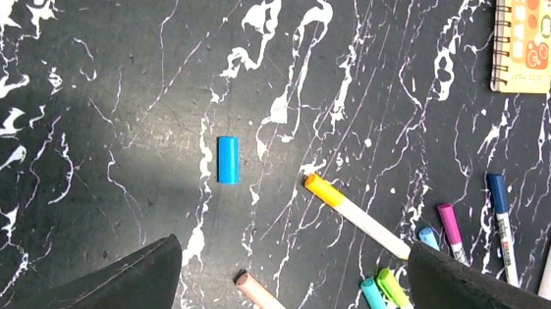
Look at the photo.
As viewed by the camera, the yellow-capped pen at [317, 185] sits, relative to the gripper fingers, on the right.
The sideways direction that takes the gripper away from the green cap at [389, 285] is left.
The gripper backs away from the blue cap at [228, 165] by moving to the right.
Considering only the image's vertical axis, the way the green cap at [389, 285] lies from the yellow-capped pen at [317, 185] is down.
